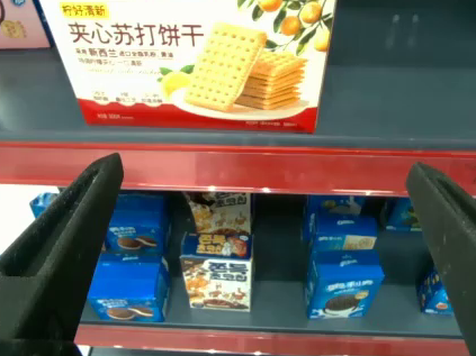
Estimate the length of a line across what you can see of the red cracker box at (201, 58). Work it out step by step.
Physical size ≈ 19.1 cm
Opposite edges: (62, 58), (325, 58)
Size in the image = 325 − 62 = 263 px
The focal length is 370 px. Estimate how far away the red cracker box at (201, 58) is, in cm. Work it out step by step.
Depth = focal length × physical size ÷ size in the image = 370 × 19.1 ÷ 263 = 26.9 cm
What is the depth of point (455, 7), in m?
0.476
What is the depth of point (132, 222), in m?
0.663
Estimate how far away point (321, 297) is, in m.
0.563
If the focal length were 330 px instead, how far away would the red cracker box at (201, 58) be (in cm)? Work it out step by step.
Depth = focal length × physical size ÷ size in the image = 330 × 19.1 ÷ 263 = 24.0 cm
